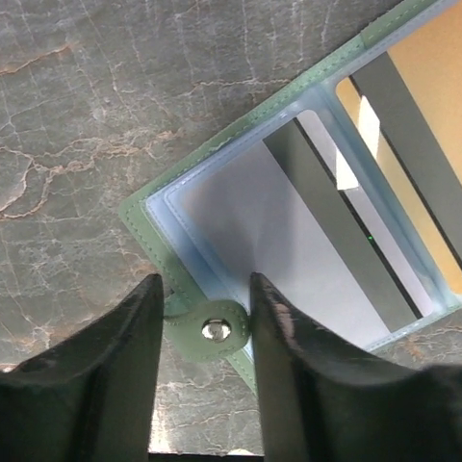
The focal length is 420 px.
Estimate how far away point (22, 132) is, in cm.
15.1
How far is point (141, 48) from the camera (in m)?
0.139
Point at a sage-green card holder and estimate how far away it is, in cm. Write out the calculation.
Position in the image: (405, 183)
Edge pixels: (329, 56), (453, 310)
Span in pixels = sqrt((453 - 329)**2 + (310 - 56)**2) = 283 px
Physical span ~ 9.7 cm
Depth = focal length * physical span / span in pixels = 420 * 9.7 / 283 = 14.4 cm
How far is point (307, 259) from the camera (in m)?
0.145
